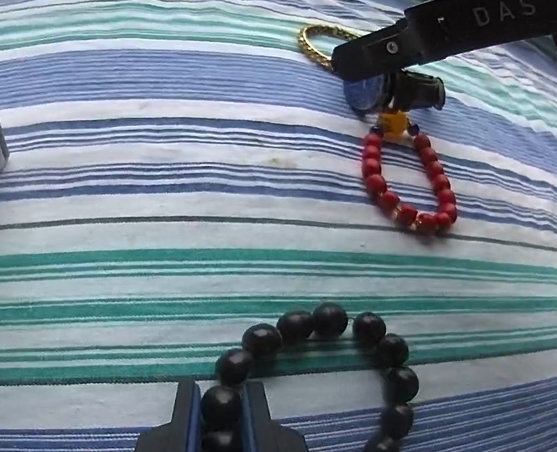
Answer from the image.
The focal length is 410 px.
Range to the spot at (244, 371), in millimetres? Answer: 122 millimetres
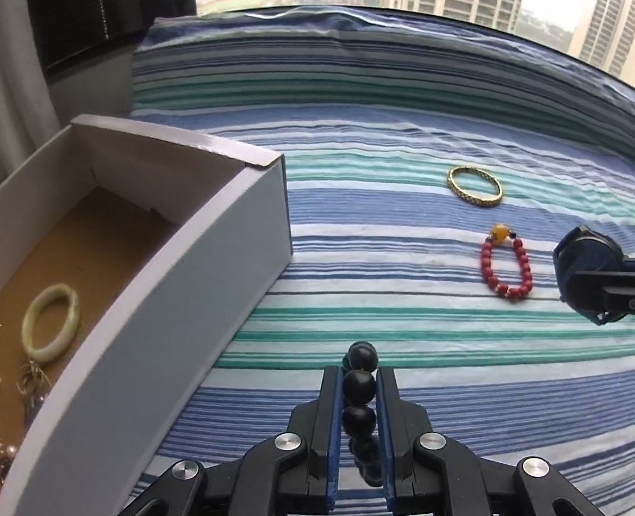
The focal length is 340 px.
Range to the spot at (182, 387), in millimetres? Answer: 194 millimetres
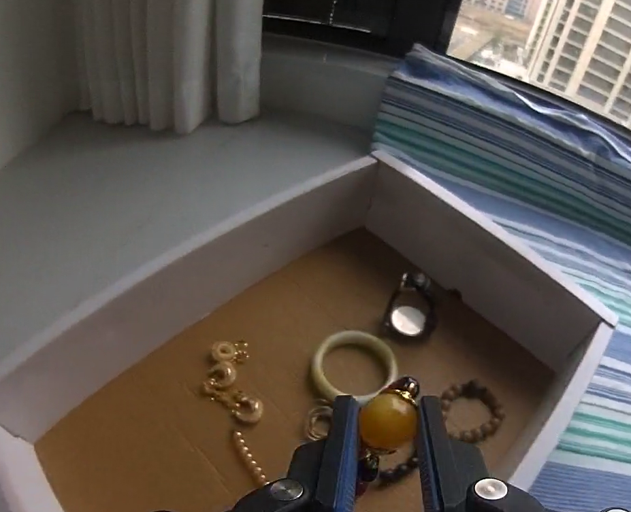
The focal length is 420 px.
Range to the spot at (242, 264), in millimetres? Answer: 406 millimetres
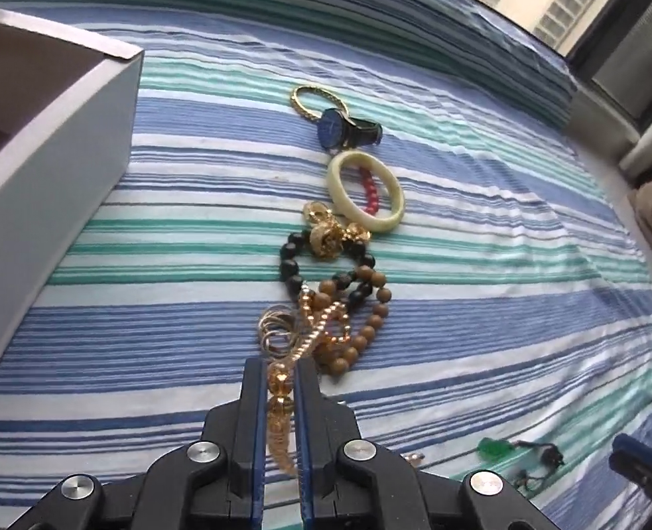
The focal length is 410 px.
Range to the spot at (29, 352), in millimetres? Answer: 177 millimetres
